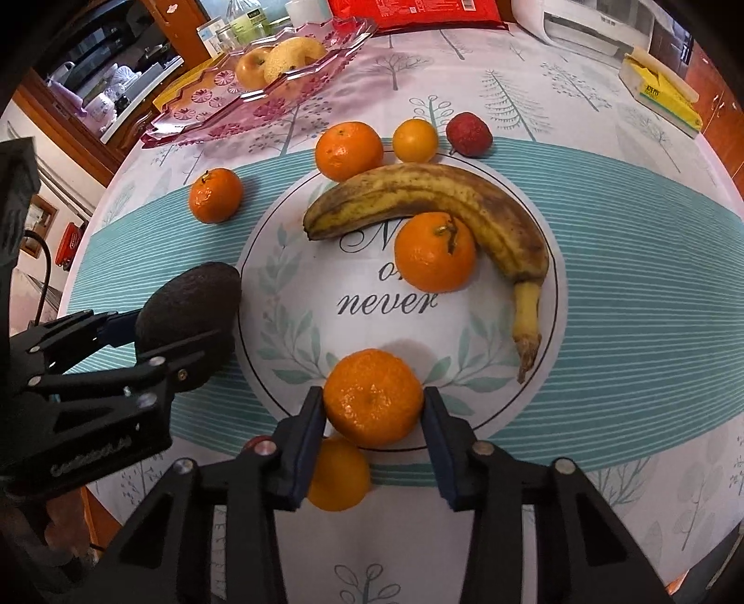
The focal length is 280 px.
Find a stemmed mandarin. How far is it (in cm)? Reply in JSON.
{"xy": [435, 251], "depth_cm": 11.8}
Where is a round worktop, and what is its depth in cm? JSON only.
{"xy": [605, 325], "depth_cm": 12.1}
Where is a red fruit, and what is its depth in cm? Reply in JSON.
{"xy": [468, 135], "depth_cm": 14.7}
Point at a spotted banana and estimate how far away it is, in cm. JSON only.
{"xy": [437, 205], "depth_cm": 13.5}
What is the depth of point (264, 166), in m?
0.206
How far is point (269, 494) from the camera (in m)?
0.062
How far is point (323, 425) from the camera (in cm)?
10.6
